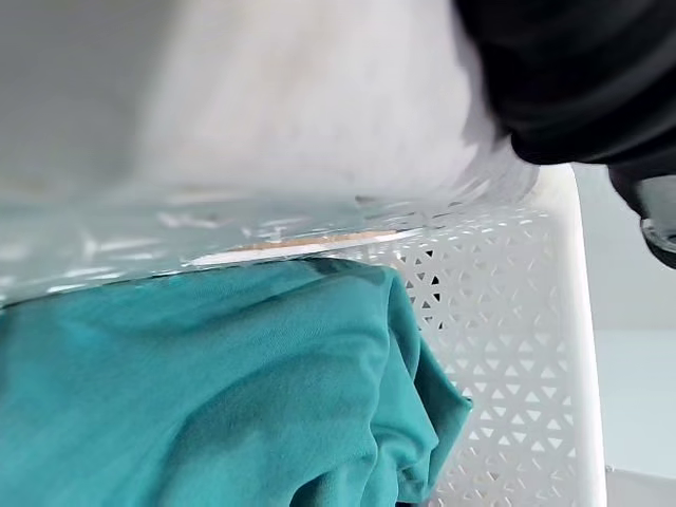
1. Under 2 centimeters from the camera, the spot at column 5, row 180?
Nope.
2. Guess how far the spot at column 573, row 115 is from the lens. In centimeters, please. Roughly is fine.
8
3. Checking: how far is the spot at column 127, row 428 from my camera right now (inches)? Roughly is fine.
3
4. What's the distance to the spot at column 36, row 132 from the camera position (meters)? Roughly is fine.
0.05
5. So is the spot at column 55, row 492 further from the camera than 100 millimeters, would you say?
Nope.
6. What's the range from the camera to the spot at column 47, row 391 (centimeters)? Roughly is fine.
7
